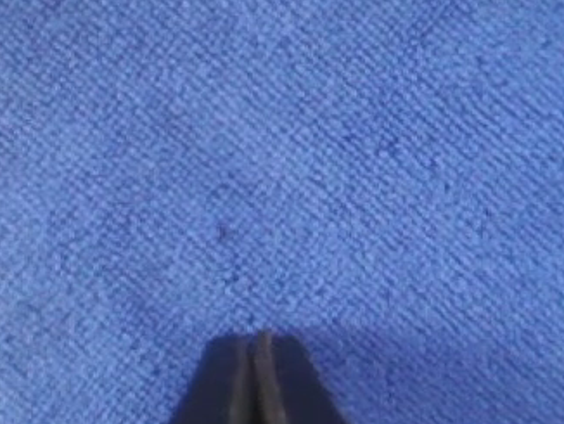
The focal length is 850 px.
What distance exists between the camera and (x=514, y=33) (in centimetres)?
11.8

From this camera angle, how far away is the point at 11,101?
0.113 metres

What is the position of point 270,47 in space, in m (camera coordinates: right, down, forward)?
(-0.002, -0.023, 0.116)

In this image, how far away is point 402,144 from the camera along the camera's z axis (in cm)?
11.8

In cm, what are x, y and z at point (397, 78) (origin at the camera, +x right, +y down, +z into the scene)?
(1.6, -1.8, 11.7)

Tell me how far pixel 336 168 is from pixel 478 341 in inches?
1.24

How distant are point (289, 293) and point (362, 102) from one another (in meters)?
0.028

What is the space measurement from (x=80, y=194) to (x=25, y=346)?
2.2 cm

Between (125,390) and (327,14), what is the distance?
0.193ft

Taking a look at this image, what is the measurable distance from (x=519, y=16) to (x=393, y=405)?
57 millimetres

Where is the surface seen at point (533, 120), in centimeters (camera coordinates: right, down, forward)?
(3.5, -1.3, 11.9)

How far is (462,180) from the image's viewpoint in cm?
11.9

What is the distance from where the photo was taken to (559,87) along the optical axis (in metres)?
0.119

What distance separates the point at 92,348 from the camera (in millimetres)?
118

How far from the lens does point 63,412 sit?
11.8cm

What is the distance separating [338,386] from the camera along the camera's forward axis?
12.1 centimetres

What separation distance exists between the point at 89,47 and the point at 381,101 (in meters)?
0.041

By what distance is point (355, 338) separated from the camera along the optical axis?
12.0 cm
